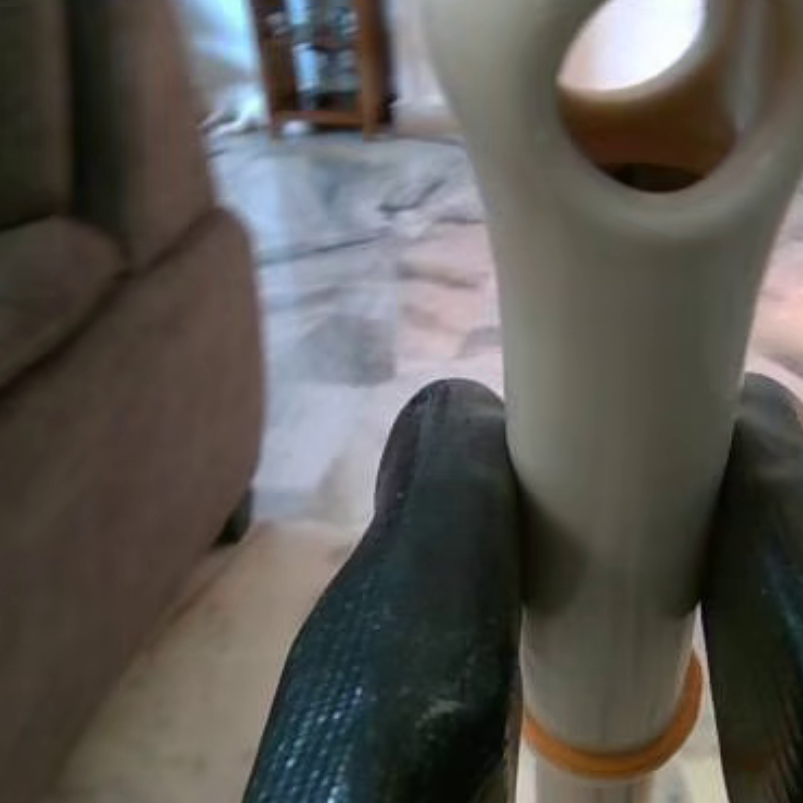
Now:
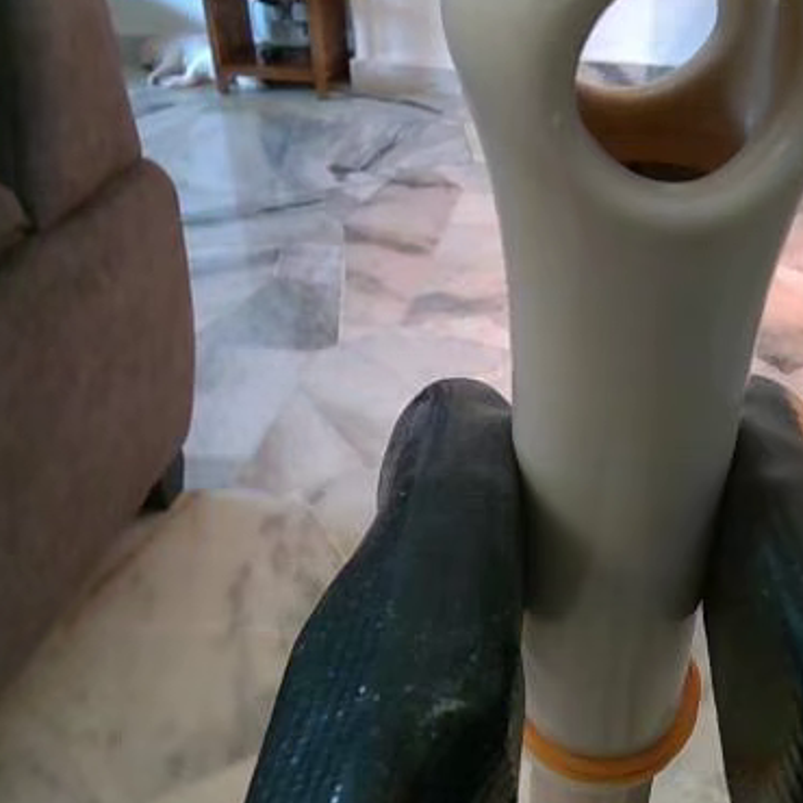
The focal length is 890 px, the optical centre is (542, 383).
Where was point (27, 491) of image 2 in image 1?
[121, 523]
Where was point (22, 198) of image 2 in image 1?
[120, 245]
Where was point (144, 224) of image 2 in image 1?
[225, 267]
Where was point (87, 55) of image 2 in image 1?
[175, 109]
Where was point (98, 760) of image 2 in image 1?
[186, 786]
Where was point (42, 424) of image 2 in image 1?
[135, 459]
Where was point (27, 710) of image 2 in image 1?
[116, 737]
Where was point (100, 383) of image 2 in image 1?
[187, 419]
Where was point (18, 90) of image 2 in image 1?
[114, 144]
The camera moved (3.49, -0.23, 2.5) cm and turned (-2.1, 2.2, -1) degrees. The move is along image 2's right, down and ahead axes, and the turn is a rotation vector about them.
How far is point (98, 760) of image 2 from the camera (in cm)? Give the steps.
In image 1: (186, 786)
Lens distortion: small
Corrected for the turn = (186, 786) rotated by (2.1, -2.2, 1) degrees = (145, 747)
Parallax in x = 145 - 98 = 47 px
Pixels from centre = 145 - 542 = -397 px
Depth = (focal length × move right - pixels from centre × move ahead) / parallax = (890 × 3.49 - (-397) × 2.5) / 47 = (3106.1 - (-992.5)) / 47 = 4098.6 / 47 = 87.2 cm
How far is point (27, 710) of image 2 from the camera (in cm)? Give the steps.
In image 1: (116, 737)
Lens distortion: small
Corrected for the turn = (116, 737) rotated by (2.1, -2.2, 1) degrees = (74, 698)
Parallax in x = 74 - 27 = 47 px
Pixels from centre = 74 - 542 = -468 px
Depth = (focal length × move right - pixels from centre × move ahead) / parallax = (890 × 3.49 - (-468) × 2.5) / 47 = (3106.1 - (-1170)) / 47 = 4276.1 / 47 = 91.0 cm
